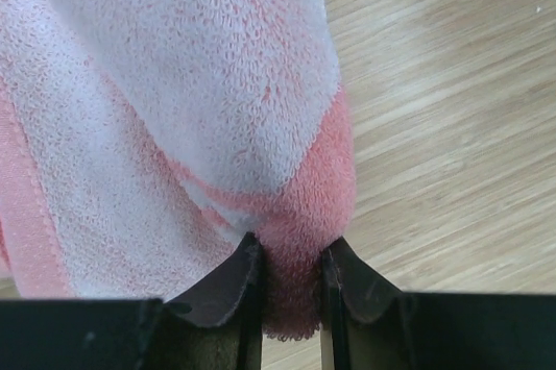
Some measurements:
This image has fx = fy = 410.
What's the straight-line gap from fingertip to the towel at pixel [194, 164]? Give it in mm. Leave out the unit. -> 52
